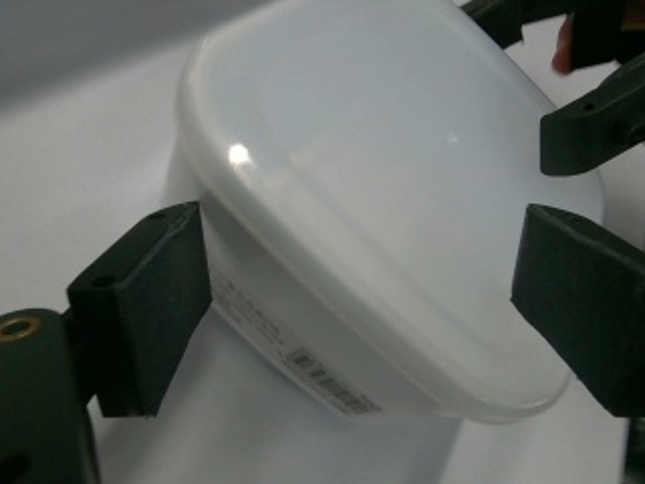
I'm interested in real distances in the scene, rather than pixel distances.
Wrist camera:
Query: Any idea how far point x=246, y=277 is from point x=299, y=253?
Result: 20 mm
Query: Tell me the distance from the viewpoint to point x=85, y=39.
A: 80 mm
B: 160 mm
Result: B
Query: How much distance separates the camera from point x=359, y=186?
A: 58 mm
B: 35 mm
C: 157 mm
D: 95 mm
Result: D
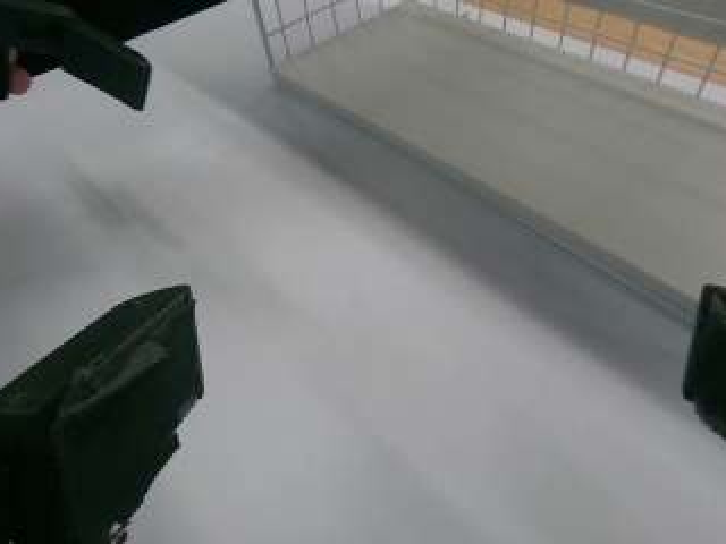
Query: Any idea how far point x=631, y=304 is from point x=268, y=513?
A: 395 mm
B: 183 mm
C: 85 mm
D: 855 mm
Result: B
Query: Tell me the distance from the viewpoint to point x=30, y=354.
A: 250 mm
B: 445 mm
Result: A
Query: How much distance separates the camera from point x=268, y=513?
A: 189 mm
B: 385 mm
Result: A
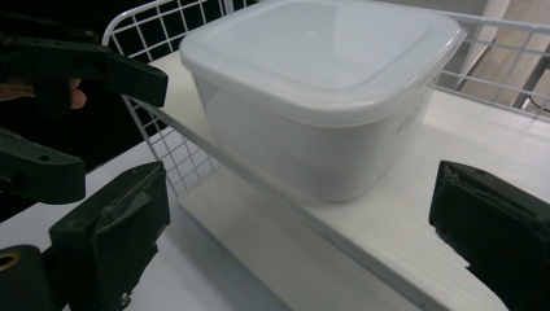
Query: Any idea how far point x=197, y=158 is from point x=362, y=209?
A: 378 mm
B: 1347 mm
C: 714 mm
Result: A
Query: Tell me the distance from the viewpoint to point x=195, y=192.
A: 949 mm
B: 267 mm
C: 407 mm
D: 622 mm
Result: C
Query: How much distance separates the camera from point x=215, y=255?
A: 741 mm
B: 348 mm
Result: B
